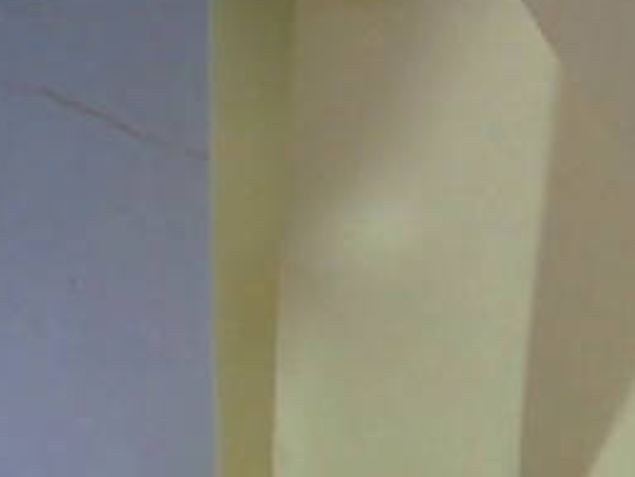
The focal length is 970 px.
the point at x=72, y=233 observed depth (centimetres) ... 12.1
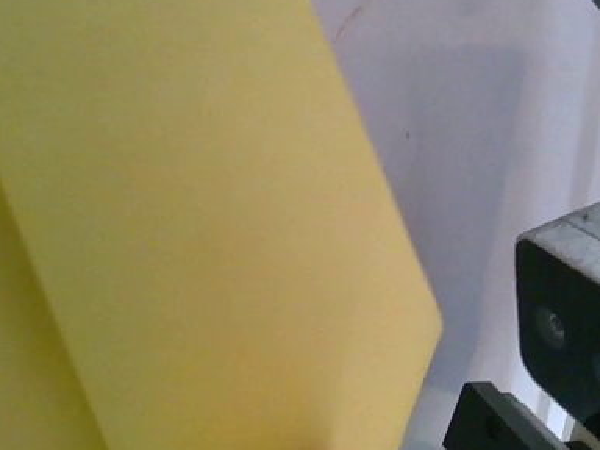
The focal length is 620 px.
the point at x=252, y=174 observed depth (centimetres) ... 8.0
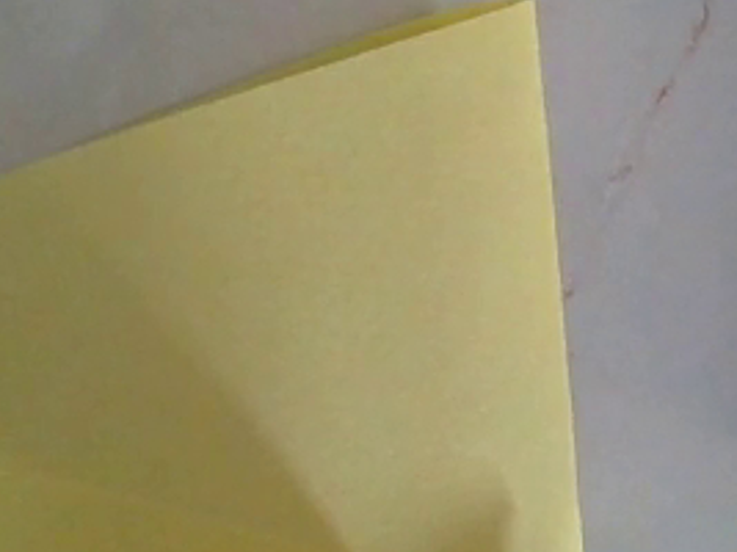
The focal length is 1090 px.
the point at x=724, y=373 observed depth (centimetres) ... 12.6
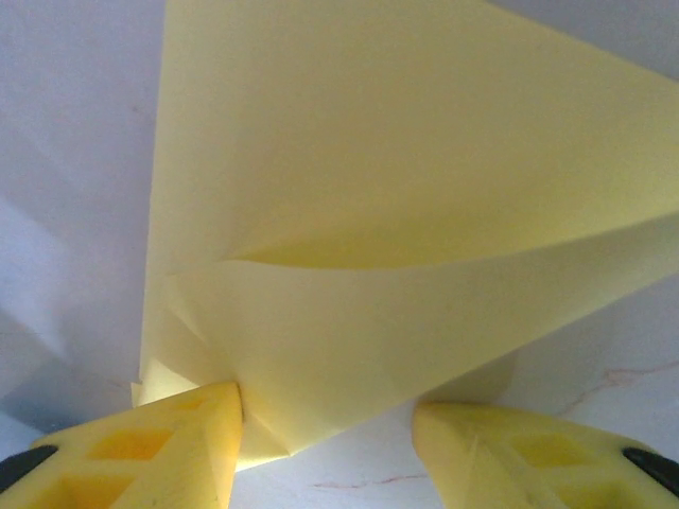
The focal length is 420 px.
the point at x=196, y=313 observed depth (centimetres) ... 8.3
